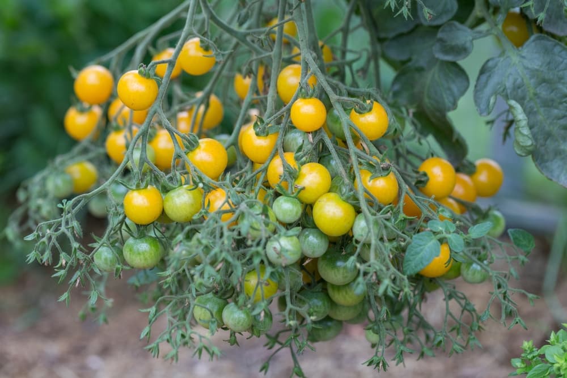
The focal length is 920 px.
length (the green tomato leaf at <420, 252>)	3 centimeters
depth at the ripe yellow tomato at <380, 186>	54 centimeters
